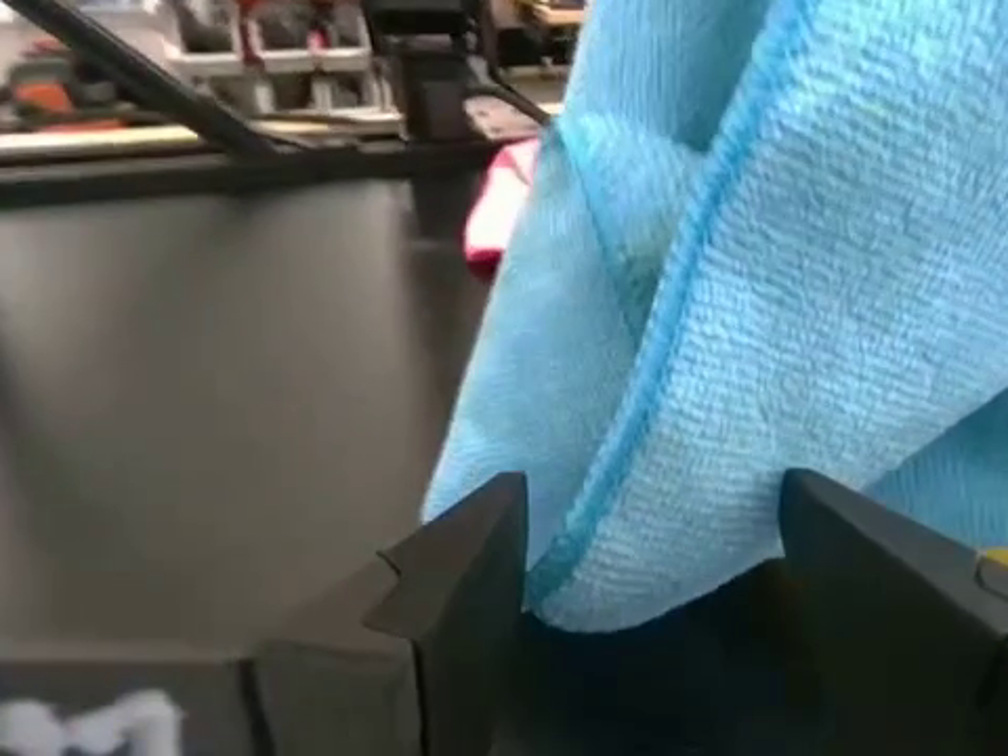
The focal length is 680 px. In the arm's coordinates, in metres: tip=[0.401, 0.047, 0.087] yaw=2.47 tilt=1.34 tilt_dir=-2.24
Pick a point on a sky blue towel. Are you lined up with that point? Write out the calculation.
Sky blue towel: pixel (862, 274)
Going straight down, the gripper lands at: (651, 496)
Offset right in the picture ~ 0.031 m
Offset up in the picture ~ 0.014 m
Picture right, in the arm's axes = (cos(yaw), sin(yaw)) = (cos(2.47), sin(2.47)) = (-0.783, 0.622)
Picture up, in the arm's axes = (-sin(yaw), cos(yaw)) = (-0.622, -0.783)
Move = offset right * picture right + offset up * picture up = 0.031 * (-0.783, 0.622) + 0.014 * (-0.622, -0.783) = (-0.033, 0.008) m
New position = tip + move = (0.401, 0.047) + (-0.033, 0.008) = (0.368, 0.055) m
Distance to move = sqrt((-0.033)**2 + 0.008**2) = 0.034 m
Lined up (within 0.02 m)? 0.034 >= 0.02, so no
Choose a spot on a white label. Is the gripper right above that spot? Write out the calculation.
White label: pixel (137, 723)
Going straight down, the gripper lands at: (651, 496)
Offset right in the picture ~ -0.035 m
Offset up in the picture ~ -0.061 m
Picture right, in the arm's axes = (cos(yaw), sin(yaw)) = (cos(2.47), sin(2.47)) = (-0.783, 0.622)
Picture up, in the arm's axes = (-sin(yaw), cos(yaw)) = (-0.622, -0.783)
Move = offset right * picture right + offset up * picture up = -0.035 * (-0.783, 0.622) + (-0.061) * (-0.622, -0.783) = (0.065, 0.026) m
New position = tip + move = (0.401, 0.047) + (0.065, 0.026) = (0.466, 0.073) m
Distance to move = sqrt(0.065**2 + 0.026**2) = 0.070 m
Lined up (within 0.02 m)? 0.070 >= 0.02, so no
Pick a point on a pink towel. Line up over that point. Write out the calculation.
Pink towel: pixel (496, 208)
Going straight down, the gripper lands at: (651, 496)
Offset right in the picture ~ -0.069 m
Offset up in the picture ~ 0.337 m
Picture right, in the arm's axes = (cos(yaw), sin(yaw)) = (cos(2.47), sin(2.47)) = (-0.783, 0.622)
Picture up, in the arm's axes = (-sin(yaw), cos(yaw)) = (-0.622, -0.783)
Move = offset right * picture right + offset up * picture up = -0.069 * (-0.783, 0.622) + 0.337 * (-0.622, -0.783) = (-0.156, -0.307) m
New position = tip + move = (0.401, 0.047) + (-0.156, -0.307) = (0.245, -0.260) m
Distance to move = sqrt((-0.156)**2 + (-0.307)**2) = 0.344 m
Lined up before moving (within 0.02 m)? 0.344 >= 0.02, so no
